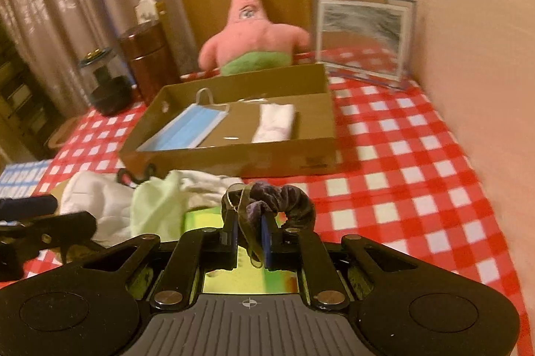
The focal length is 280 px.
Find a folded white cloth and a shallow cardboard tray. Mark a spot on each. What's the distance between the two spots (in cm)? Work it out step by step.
Folded white cloth: at (273, 117), depth ≈ 45.7 cm
Shallow cardboard tray: at (234, 158), depth ≈ 37.4 cm
Gap across the image ≈ 8.9 cm
Depth gap = 45.7 − 37.4 = 8.3 cm
Straight-line distance = √(gap across the image² + depth gap²) = √(8.9² + 8.3²) = 12.2 cm
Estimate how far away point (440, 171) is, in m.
0.32
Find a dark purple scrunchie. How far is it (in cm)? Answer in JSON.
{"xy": [286, 198], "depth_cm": 12.7}
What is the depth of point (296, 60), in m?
0.57
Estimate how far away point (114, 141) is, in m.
0.57
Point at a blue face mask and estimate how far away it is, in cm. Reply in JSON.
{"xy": [190, 128], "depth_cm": 52.1}
